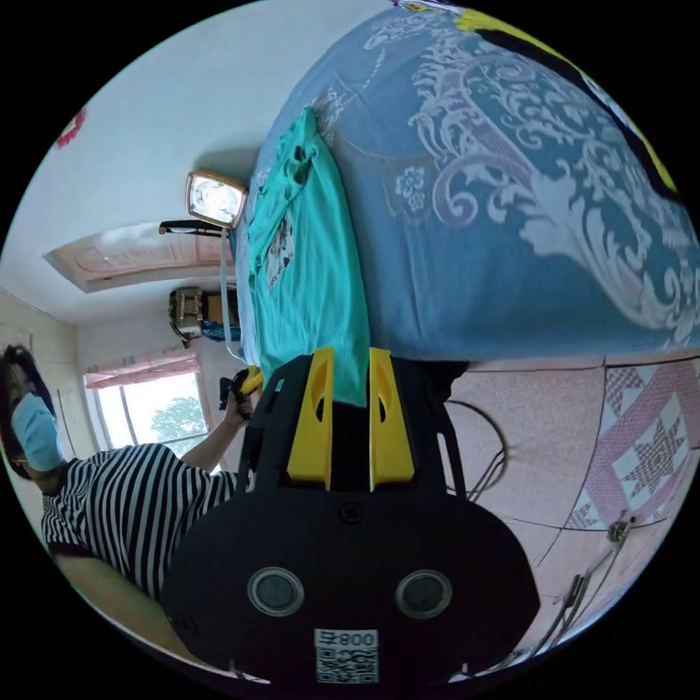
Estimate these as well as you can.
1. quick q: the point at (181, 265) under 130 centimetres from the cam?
No.
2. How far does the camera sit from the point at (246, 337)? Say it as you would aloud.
One hundred centimetres.
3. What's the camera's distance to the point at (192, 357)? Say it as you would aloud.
Two hundred fifty-seven centimetres.
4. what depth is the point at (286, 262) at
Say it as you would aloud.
Forty-seven centimetres.
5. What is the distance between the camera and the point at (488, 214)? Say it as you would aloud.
Twelve centimetres.
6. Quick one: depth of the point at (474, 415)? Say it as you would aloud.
Seventy-four centimetres.
